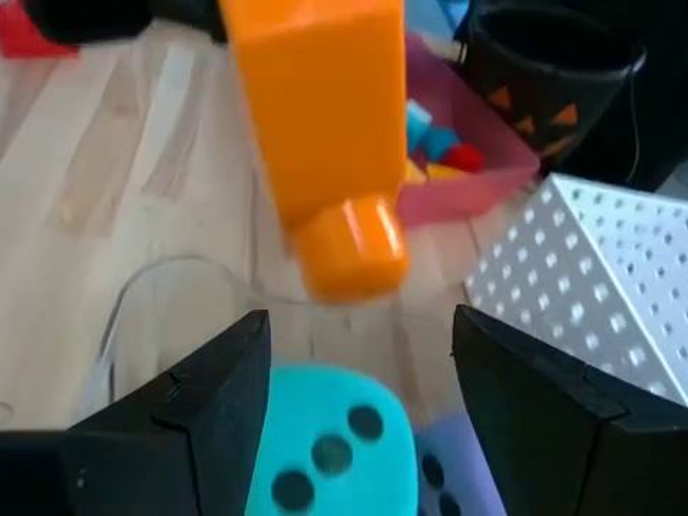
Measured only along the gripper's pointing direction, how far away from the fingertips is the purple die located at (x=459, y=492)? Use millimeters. around 63 mm
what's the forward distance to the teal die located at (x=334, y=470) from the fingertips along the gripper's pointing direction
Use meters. around 0.049 m
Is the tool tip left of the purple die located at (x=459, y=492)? yep
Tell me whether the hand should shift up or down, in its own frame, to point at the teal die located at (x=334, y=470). down
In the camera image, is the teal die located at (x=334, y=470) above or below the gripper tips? below
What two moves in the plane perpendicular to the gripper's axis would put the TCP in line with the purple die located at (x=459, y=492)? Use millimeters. 48 mm right / 117 mm down
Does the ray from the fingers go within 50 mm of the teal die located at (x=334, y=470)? nope
